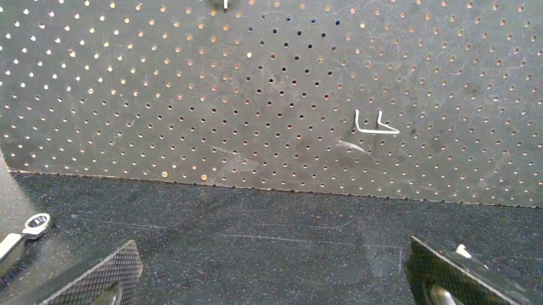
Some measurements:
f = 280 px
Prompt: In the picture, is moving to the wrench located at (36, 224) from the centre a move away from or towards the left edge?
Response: towards

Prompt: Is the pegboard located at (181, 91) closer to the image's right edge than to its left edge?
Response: no

